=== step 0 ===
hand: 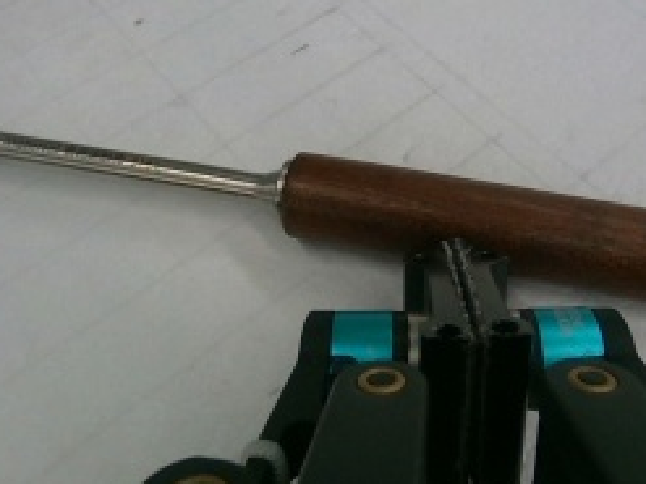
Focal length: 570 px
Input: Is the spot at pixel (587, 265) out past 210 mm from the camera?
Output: no
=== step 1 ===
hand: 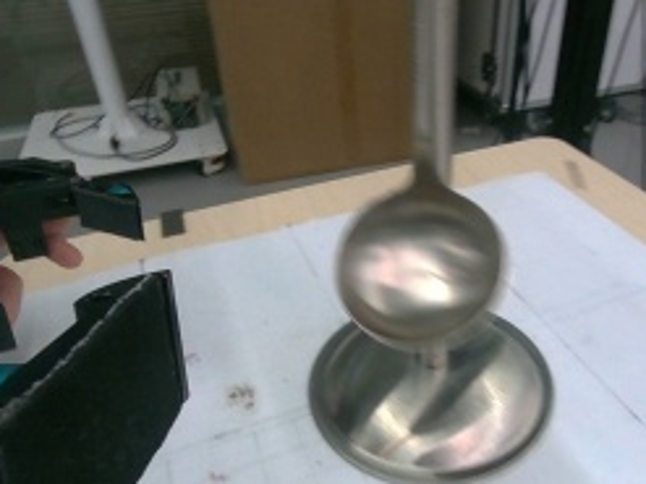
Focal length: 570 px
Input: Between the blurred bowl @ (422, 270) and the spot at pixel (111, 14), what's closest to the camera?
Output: blurred bowl @ (422, 270)
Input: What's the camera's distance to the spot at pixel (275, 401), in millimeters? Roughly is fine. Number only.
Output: 342
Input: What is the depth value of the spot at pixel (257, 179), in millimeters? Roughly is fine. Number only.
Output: 1981
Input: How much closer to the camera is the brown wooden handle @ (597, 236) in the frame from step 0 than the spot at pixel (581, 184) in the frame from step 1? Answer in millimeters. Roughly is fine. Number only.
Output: 461
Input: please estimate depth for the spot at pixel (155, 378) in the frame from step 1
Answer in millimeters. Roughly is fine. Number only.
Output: 86
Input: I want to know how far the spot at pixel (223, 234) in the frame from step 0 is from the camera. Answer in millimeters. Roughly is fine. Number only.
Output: 123
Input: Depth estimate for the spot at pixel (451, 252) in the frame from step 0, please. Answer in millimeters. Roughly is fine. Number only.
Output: 89
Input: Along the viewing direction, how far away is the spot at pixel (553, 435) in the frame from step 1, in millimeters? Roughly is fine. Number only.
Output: 297
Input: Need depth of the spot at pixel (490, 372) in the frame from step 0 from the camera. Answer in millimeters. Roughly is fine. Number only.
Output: 71
